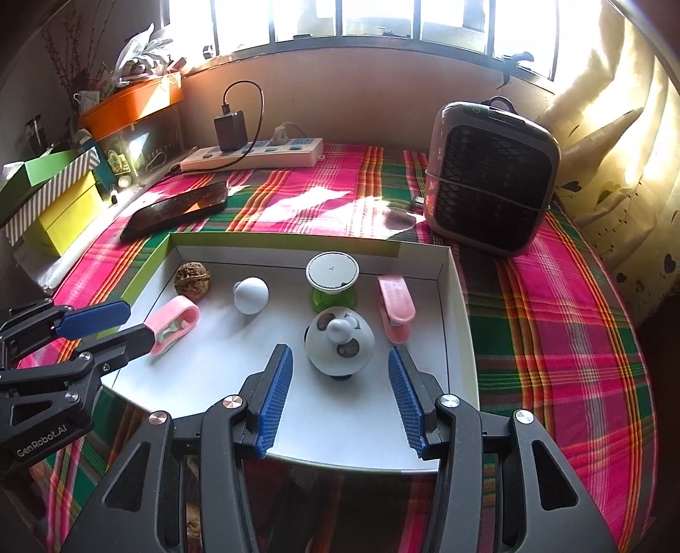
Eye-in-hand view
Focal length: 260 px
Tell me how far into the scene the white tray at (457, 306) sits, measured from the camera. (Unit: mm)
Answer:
It's 152 mm away.
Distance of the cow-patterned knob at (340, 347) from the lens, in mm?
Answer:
Somewhere near 146 mm.
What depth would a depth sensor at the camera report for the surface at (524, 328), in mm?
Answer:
Somewhere near 168 mm.
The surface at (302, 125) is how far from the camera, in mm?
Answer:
Somewhere near 455 mm.
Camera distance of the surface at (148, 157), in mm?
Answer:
About 409 mm.
